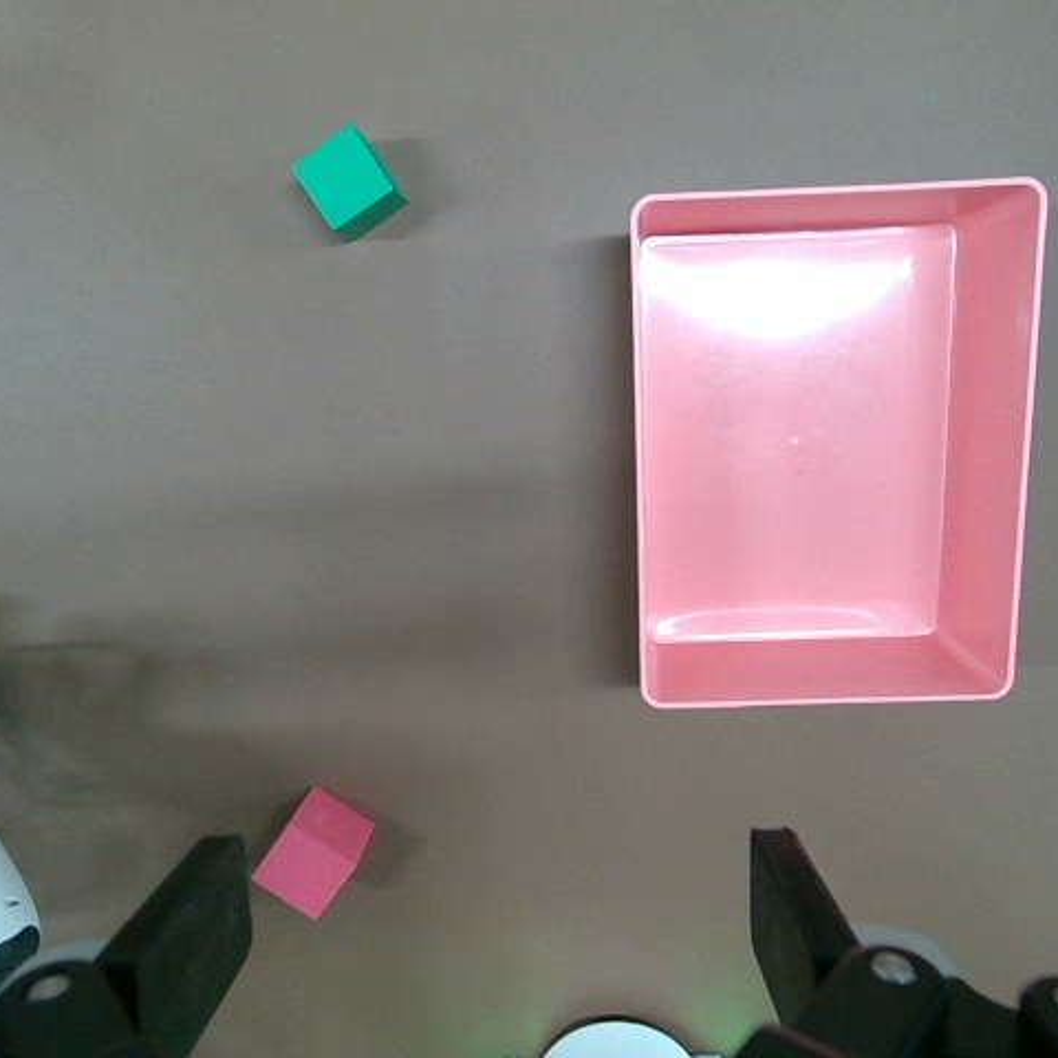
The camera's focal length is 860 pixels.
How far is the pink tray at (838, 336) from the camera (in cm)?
56.0
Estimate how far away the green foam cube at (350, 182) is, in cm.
56.2
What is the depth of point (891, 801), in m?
0.681
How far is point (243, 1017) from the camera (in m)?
0.749
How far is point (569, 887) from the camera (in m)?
0.708
